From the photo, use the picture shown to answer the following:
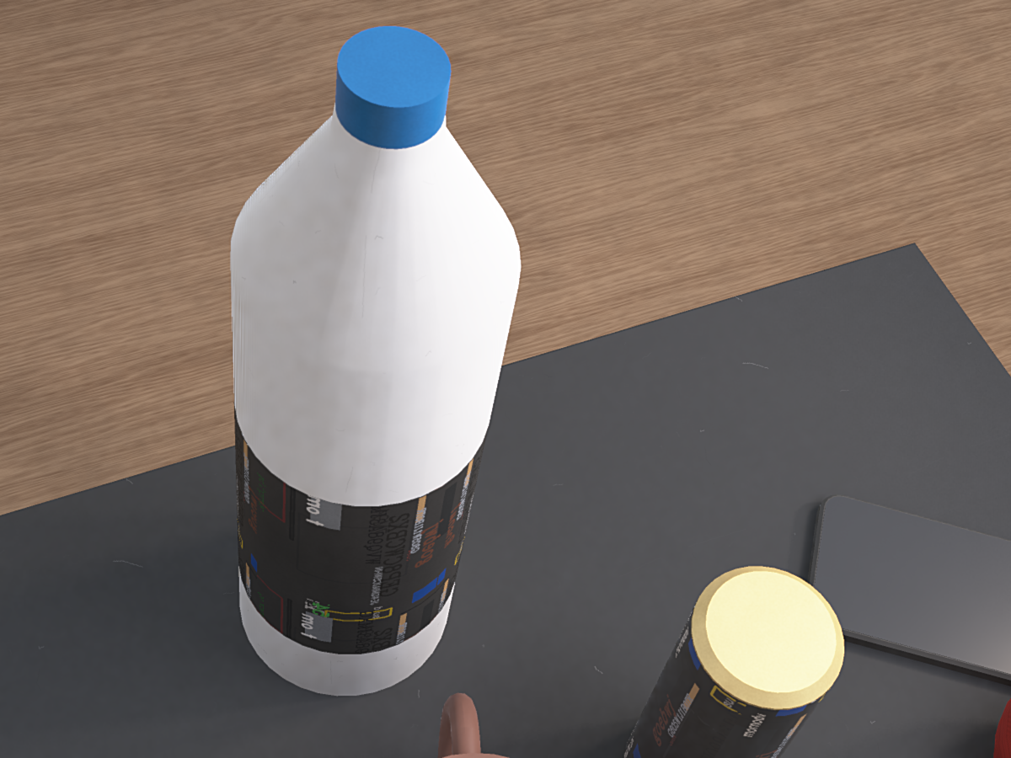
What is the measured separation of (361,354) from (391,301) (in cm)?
1.9

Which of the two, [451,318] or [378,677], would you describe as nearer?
[451,318]

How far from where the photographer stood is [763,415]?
0.754 meters

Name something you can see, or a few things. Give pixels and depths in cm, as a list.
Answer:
- can (742, 670): 52.8 cm

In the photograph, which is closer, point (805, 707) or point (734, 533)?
point (805, 707)

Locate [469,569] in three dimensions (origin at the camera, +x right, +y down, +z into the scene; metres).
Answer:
(-0.015, 0.083, 0.688)

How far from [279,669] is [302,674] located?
0.013 meters

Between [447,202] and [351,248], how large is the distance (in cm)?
3.0

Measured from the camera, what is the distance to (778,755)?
0.576 metres

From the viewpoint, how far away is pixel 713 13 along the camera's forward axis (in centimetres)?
225.7

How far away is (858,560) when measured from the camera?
0.705m

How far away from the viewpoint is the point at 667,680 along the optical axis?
0.570 meters

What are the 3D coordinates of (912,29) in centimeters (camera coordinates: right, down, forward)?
(58.6, -50.5, 229.1)

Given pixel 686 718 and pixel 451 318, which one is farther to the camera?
pixel 686 718

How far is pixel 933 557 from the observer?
71.1 centimetres

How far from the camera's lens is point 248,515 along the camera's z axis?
56.9cm

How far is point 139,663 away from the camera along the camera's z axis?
0.645 m

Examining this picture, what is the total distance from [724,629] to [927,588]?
0.200 m
